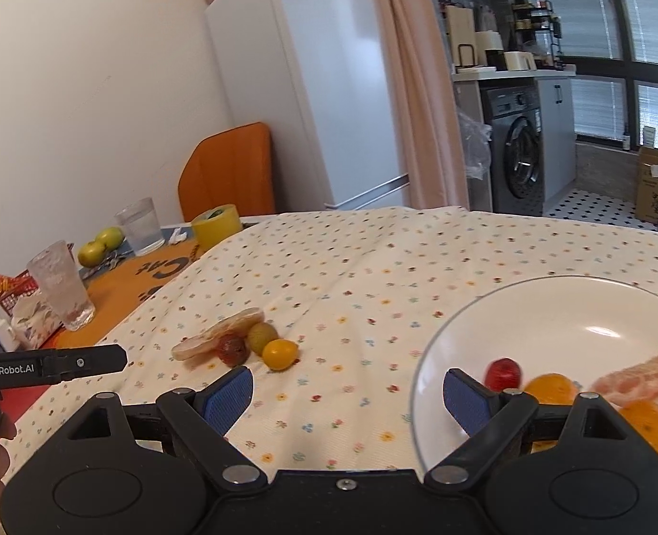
- Depth to the white plate at pixel [573, 301], please. Answer in m.
- Roughly 0.21 m
- What's the straight distance from pixel [428, 367] over to the white plate at pixel [573, 301]? Answer in m.
- Roughly 0.12 m
- Which one is more distant from the lens: pixel [403, 9] or pixel [343, 394]?
- Pixel [403, 9]
- how far between pixel [343, 394] and pixel [306, 333]
Answer in m.
- Roughly 0.08 m
- Is pixel [187, 149] more distant from the camera than 3 m? Write 1 for yes and 0 for no.
- 0
- Please compute the straight-line distance between pixel [187, 149] and pixel [179, 67]. Answer in m.
- Roughly 0.34 m
